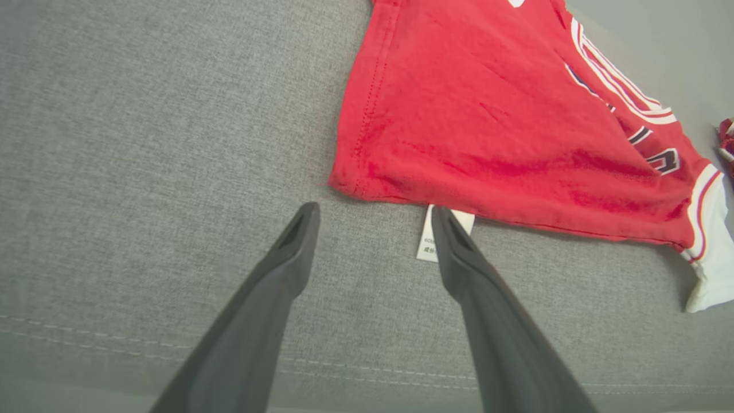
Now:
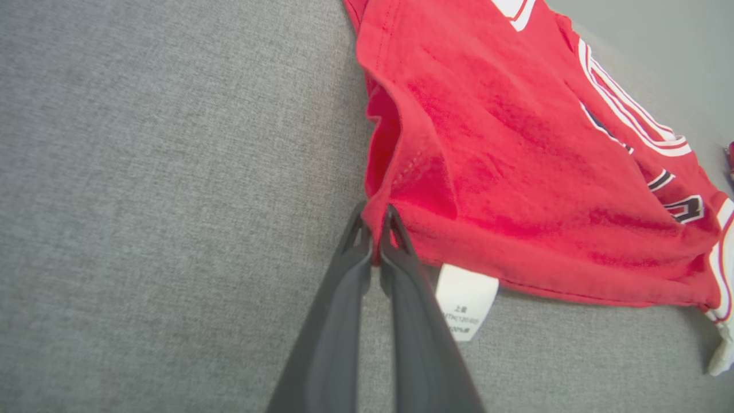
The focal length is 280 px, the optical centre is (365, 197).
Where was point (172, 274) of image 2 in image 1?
[231, 173]
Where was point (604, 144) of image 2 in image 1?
[584, 97]
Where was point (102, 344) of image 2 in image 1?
[177, 221]
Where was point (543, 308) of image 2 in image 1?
[531, 232]
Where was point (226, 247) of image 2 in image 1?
[272, 157]
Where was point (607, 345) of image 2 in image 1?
[588, 271]
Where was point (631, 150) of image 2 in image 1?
[613, 109]
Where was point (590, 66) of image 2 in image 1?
[582, 42]
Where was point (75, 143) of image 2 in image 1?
[154, 72]
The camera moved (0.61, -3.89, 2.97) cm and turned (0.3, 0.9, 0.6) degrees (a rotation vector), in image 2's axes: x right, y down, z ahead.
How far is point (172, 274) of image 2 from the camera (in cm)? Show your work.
In image 1: (231, 173)
Lens distortion: small
Without the rotation = (231, 173) rotated by (-0.3, -0.9, -0.6) degrees = (225, 176)
Parallax in y = 176 - 274 = -98 px
Pixels from centre = 176 - 197 = -21 px
Depth = (focal length * move down - pixels from centre * move ahead) / parallax = (280 * (-3.89) - (-21) * 2.97) / (-98) = (-1089.2 - (-62.37)) / (-98) = -1026.83 / (-98) = 10.5 cm
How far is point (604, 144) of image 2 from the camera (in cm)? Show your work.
In image 1: (584, 97)
Lens distortion: small
Without the rotation = (584, 97) rotated by (-0.3, -0.9, -0.6) degrees = (576, 98)
Parallax in y = 98 - 144 = -46 px
Pixels from centre = 98 - 197 = -99 px
Depth = (focal length * move down - pixels from centre * move ahead) / parallax = (280 * (-3.89) - (-99) * 2.97) / (-46) = (-1089.2 - (-294.03)) / (-46) = -795.17 / (-46) = 17.3 cm
